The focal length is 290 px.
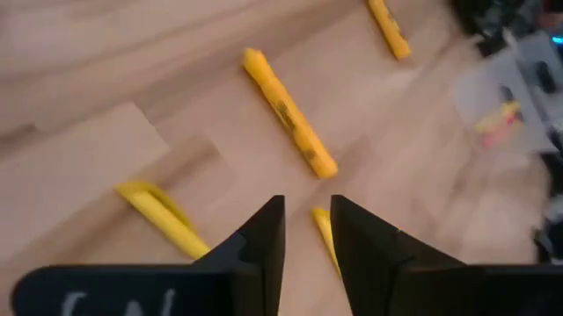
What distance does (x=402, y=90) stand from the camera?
346 millimetres

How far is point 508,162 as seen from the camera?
0.45 m

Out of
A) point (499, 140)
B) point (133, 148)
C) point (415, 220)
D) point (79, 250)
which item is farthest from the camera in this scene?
point (499, 140)

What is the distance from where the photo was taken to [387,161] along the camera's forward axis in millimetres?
303

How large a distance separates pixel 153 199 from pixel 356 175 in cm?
18.2

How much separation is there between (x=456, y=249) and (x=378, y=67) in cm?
23.3

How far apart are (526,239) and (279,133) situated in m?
0.44

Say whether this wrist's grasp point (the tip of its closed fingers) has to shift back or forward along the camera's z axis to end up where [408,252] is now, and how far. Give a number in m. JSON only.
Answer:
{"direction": "back", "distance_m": 0.046}

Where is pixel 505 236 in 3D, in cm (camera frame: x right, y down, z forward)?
(31.3, 10.7, 39.7)

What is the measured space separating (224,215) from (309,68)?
0.16m

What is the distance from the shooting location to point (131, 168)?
0.18 metres

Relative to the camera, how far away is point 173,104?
200 mm

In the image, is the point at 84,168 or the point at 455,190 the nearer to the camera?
the point at 84,168

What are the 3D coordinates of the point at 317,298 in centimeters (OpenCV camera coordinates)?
(2.6, 10.9, 22.3)

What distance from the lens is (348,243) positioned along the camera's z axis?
0.09 meters

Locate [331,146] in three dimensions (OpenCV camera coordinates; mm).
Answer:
(44, -14, 267)

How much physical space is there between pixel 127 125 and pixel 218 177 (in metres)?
0.07

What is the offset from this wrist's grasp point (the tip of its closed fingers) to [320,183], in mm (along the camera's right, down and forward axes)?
(22, 1, 141)

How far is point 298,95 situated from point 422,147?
0.18 meters

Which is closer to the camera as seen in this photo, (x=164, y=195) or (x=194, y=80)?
(x=164, y=195)

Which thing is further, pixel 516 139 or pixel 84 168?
pixel 516 139

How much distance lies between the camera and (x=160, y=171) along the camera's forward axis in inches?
7.32

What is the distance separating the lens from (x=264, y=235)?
0.236 ft

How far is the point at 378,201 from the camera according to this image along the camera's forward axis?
0.927ft

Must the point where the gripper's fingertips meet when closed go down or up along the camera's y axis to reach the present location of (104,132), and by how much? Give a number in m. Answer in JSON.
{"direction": "up", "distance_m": 0.037}

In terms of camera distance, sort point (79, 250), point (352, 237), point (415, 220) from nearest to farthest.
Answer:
point (352, 237) → point (79, 250) → point (415, 220)

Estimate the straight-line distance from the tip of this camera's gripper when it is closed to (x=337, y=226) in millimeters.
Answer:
17
